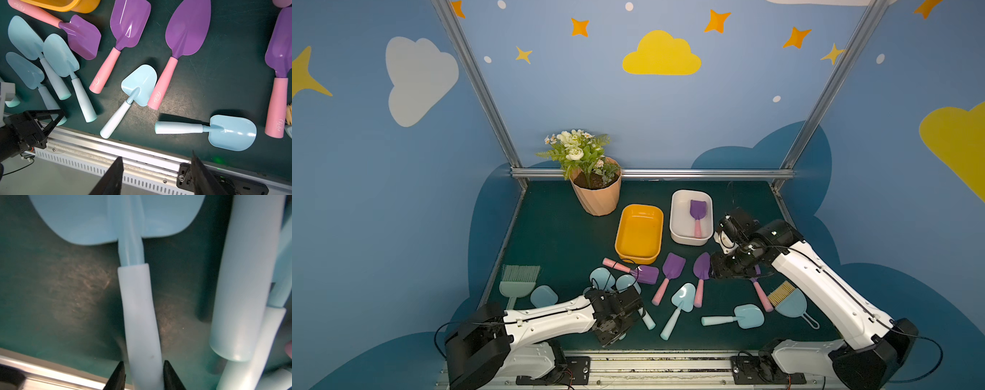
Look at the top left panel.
### How far is the aluminium rail near 92,142 laterally from where the fingertips are, in centimetres?
left: 18.0 centimeters

### how far ahead of the gripper tips is the aluminium rail near 92,142 along its axis
Answer in centimetres.
19.9 centimeters

